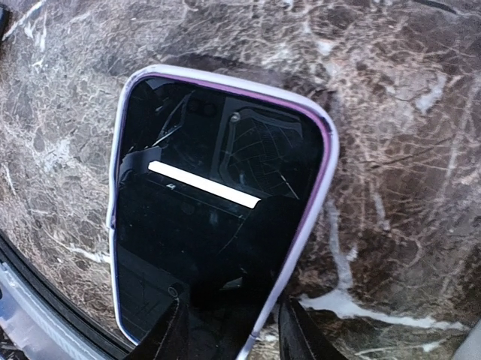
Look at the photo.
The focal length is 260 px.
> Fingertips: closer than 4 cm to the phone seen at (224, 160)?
no
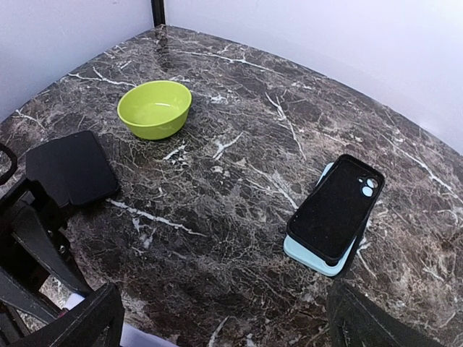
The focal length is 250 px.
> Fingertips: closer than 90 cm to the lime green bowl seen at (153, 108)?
yes
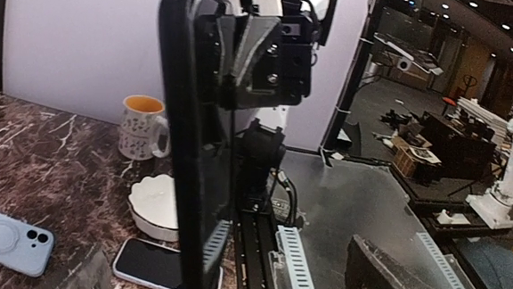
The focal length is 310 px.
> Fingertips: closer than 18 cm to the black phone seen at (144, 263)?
no
